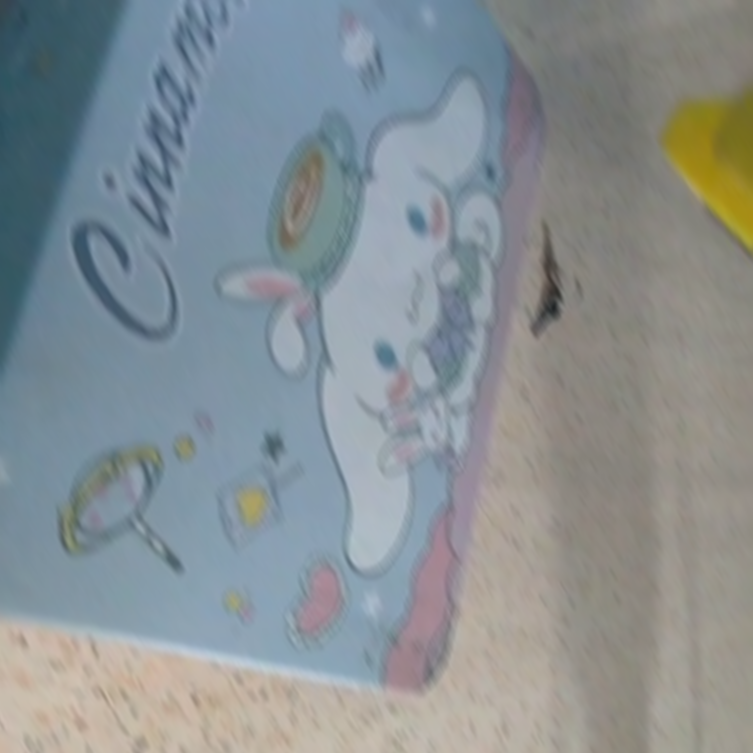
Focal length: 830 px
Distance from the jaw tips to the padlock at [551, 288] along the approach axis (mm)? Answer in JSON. {"result_mm": 316}
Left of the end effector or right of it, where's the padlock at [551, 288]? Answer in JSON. {"result": "right"}
